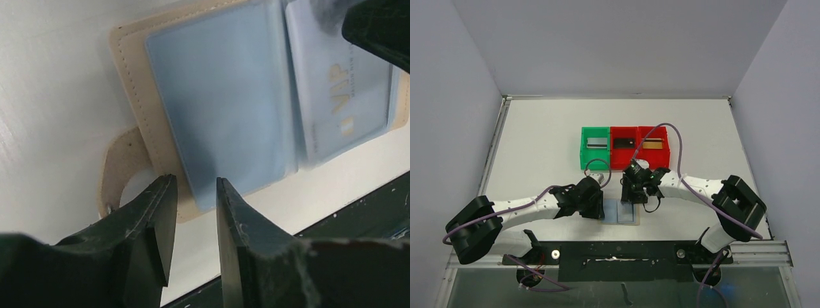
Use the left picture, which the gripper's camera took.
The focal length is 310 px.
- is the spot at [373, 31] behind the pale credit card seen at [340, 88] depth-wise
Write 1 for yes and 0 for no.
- 0
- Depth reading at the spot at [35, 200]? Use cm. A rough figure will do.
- 13 cm
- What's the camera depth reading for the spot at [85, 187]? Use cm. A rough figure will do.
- 14 cm
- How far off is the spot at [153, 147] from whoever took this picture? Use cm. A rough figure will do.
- 14 cm
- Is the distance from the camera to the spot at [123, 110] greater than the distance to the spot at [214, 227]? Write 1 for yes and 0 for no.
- 0
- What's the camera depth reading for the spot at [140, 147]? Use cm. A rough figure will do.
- 14 cm
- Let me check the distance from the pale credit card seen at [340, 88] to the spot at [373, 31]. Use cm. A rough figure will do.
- 5 cm
